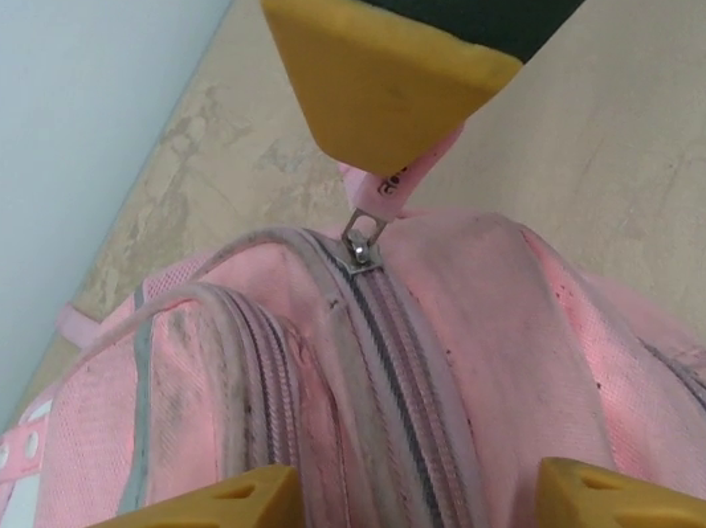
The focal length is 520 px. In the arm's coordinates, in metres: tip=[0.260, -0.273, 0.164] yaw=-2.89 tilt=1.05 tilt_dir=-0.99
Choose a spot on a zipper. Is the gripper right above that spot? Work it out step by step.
Zipper: at (388, 364)
Spot straight below the gripper: (413, 482)
Error right in the picture: about -0.003 m
Error up in the picture: about 0.021 m
Picture right, in the arm's axes = (cos(yaw), sin(yaw)) = (cos(-2.89), sin(-2.89)) = (-0.969, -0.249)
Picture up, in the arm's axes = (-sin(yaw), cos(yaw)) = (0.249, -0.969)
Move = error right * picture right + error up * picture up = -0.003 * (-0.969, -0.249) + 0.021 * (0.249, -0.969) = (0.008, -0.020) m
Target = tip + move = (0.260, -0.273) + (0.008, -0.020) = (0.268, -0.293) m
Length of the move = sqrt(0.008^2 + (-0.020)^2) = 0.022 m
Lined up (within 0.02 m)? 0.022 >= 0.02, so no
